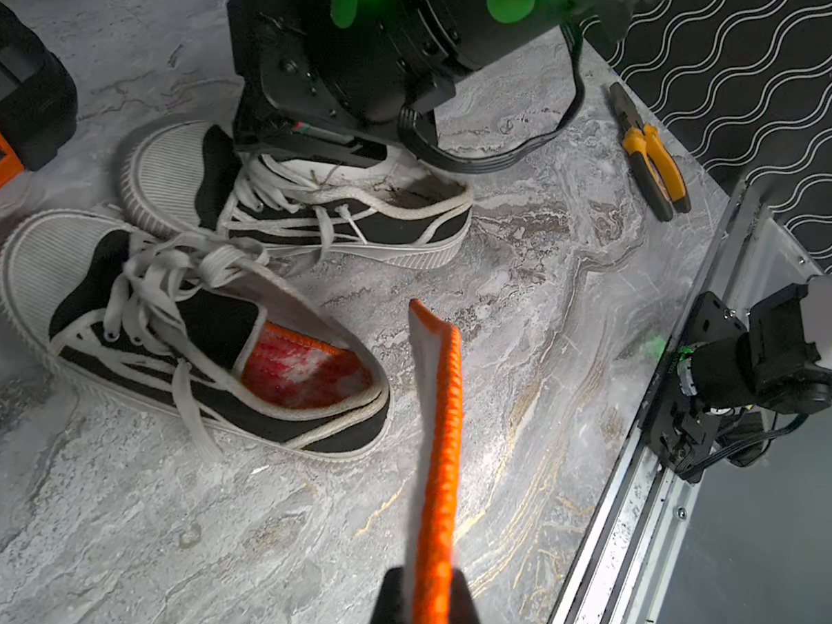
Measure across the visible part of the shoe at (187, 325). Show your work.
Physical span: about 24.5 cm
Edges: (15, 231), (382, 431)
Span in pixels = sqrt((382 - 15)^2 + (431 - 231)^2) = 418 px
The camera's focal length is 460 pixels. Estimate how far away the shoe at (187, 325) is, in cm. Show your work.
Distance = focal length * physical span / span in pixels = 460 * 24.5 / 418 = 27.0 cm
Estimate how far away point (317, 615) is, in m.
0.300
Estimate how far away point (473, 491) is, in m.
0.361
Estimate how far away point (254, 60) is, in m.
0.192
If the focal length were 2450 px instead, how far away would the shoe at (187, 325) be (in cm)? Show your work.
Distance = focal length * physical span / span in pixels = 2450 * 24.5 / 418 = 143.6 cm
